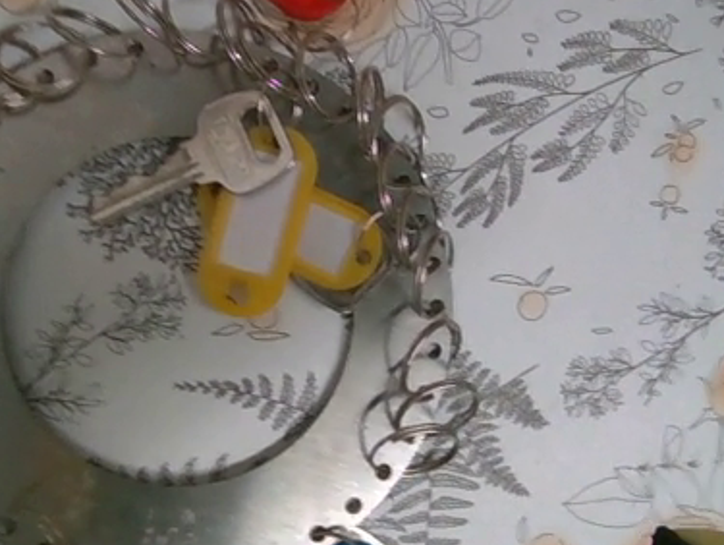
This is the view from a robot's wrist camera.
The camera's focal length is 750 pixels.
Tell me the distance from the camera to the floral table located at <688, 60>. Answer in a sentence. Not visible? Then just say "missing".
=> The floral table located at <688, 60> sits about 22.4 cm away.
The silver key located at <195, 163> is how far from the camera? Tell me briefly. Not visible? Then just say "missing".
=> Roughly 18.6 cm.
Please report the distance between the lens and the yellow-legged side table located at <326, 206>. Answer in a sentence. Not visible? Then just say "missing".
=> missing
